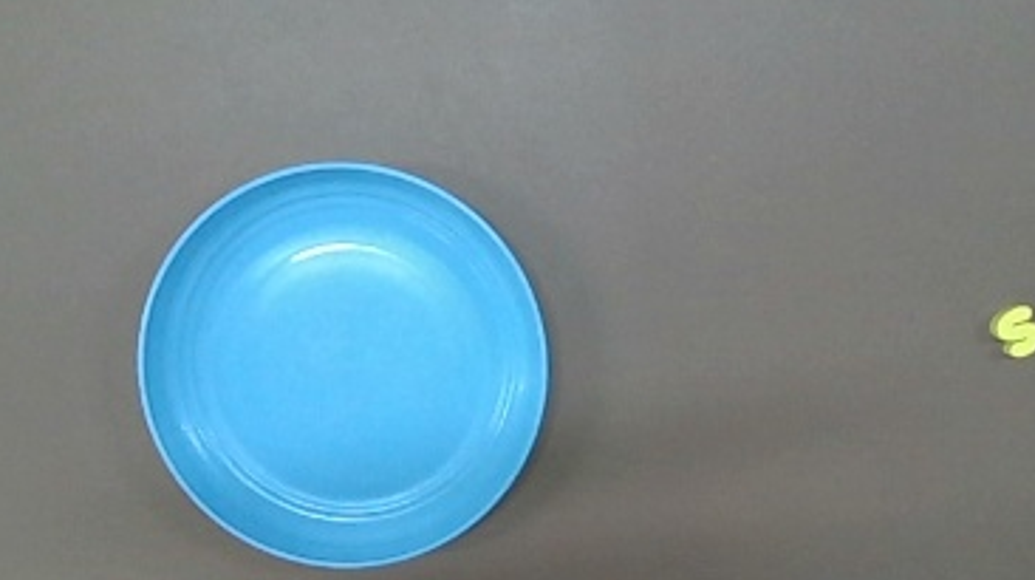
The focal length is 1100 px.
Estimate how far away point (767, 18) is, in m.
0.525
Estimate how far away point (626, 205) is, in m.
0.539
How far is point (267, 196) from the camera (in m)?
0.526
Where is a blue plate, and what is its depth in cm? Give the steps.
Position in the image: (340, 349)
Edge pixels: (139, 366), (547, 366)
Apparent size = 547 - 139 = 408 px
Actual size ~ 19.7 cm
Depth = focal length * actual size / apparent size = 1100 * 19.7 / 408 = 53.1 cm
